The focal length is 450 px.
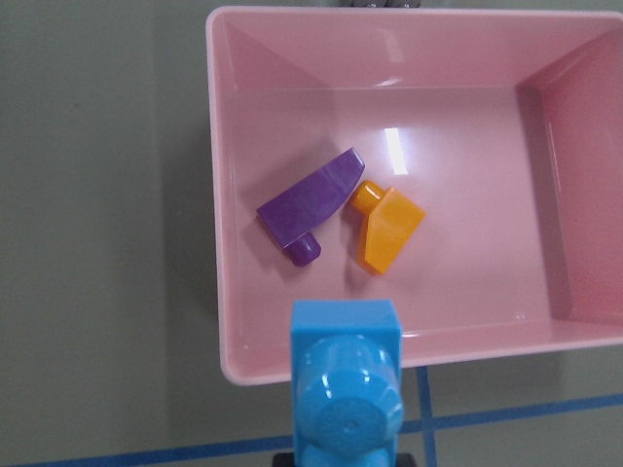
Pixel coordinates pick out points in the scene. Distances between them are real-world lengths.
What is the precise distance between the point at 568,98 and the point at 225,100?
0.307 meters

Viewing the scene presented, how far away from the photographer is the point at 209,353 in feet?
1.209

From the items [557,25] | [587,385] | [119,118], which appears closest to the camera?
[557,25]

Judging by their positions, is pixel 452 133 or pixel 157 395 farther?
pixel 452 133

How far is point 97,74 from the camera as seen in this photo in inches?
15.22

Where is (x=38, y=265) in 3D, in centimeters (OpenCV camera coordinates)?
(-21.7, 2.3, 35.9)

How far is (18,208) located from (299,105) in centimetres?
24.7

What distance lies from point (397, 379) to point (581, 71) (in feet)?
1.234

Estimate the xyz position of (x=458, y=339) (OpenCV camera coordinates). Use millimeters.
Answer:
(115, 81, 358)

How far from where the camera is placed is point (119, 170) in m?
0.378

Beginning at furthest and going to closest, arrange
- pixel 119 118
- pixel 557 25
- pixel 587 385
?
1. pixel 587 385
2. pixel 119 118
3. pixel 557 25

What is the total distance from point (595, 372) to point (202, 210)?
38.3 centimetres

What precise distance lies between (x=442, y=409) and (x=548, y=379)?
0.341ft

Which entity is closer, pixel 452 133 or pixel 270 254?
pixel 270 254

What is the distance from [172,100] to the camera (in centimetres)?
39.2

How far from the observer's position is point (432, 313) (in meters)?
0.398

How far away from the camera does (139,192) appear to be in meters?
0.378

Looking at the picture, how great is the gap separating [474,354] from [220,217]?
0.618 feet

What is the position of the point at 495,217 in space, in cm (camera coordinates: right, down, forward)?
(17.0, -1.7, 41.9)

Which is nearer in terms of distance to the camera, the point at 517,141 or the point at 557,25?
the point at 557,25

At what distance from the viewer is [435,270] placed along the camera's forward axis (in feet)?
1.327

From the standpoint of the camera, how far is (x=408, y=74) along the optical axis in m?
0.402

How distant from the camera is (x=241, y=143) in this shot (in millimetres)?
395
